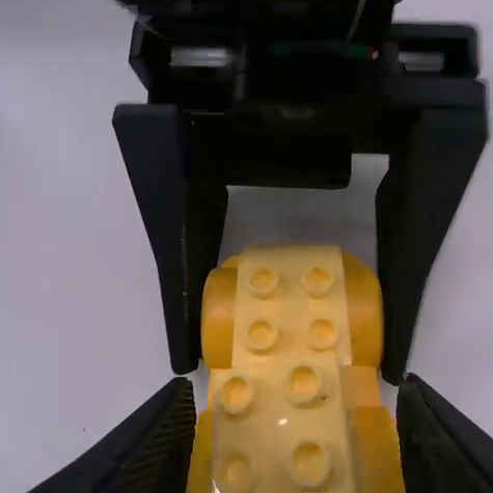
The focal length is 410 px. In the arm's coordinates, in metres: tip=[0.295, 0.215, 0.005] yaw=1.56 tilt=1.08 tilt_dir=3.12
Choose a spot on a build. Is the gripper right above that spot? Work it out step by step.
Build: pixel (285, 432)
Going straight down, the gripper lands at: (294, 400)
Gap right in the image ~ -0.002 m
Gap up in the image ~ -0.007 m
Image right, in the arm's axes = (cos(yaw), sin(yaw)) = (cos(1.56), sin(1.56)) = (0.011, 1.000)
Image up, in the arm's axes = (-sin(yaw), cos(yaw)) = (-1.000, 0.011)
Move = gap right * image right + gap up * image up = -0.002 * (0.011, 1.000) + (-0.007) * (-1.000, 0.011) = (0.007, -0.002) m
Goal = tip + move = (0.295, 0.215) + (0.007, -0.002) = (0.302, 0.213) m
Length of the move = sqrt(0.007**2 + (-0.002)**2) = 0.007 m
Lined up (within 0.02 m)? 0.007 < 0.02, so yes
